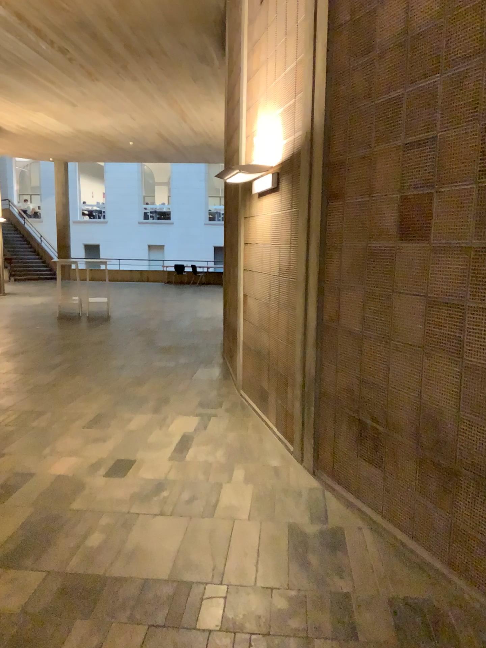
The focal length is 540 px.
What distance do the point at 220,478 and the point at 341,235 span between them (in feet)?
5.81

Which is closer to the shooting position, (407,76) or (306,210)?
(407,76)

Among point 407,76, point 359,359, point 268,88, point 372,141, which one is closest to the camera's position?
point 407,76

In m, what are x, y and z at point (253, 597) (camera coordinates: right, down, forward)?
(0.04, 1.22, 2.40)

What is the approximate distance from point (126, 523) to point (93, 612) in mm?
719

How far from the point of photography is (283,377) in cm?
420

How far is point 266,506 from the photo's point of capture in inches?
128

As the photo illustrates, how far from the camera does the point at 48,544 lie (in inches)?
109

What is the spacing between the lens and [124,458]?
12.7 feet

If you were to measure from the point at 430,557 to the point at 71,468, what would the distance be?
2357mm

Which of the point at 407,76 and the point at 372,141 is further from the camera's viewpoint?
the point at 372,141

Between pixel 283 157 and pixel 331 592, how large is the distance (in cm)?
288

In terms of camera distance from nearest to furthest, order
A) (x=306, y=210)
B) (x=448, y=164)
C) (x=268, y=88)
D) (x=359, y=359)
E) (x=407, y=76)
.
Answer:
(x=448, y=164) → (x=407, y=76) → (x=359, y=359) → (x=306, y=210) → (x=268, y=88)

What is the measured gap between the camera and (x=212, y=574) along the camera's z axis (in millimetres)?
2562

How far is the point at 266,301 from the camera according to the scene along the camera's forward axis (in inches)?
182

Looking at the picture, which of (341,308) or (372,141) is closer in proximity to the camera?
(372,141)

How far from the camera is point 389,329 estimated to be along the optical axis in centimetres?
286

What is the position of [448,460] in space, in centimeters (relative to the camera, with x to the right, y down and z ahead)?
(94, 64, 249)

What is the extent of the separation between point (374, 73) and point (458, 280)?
1.28 meters

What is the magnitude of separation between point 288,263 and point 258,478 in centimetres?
157

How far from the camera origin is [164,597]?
2.39 m

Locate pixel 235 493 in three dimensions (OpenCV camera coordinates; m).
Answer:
(-0.05, 1.08, 3.40)

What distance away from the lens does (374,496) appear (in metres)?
3.04
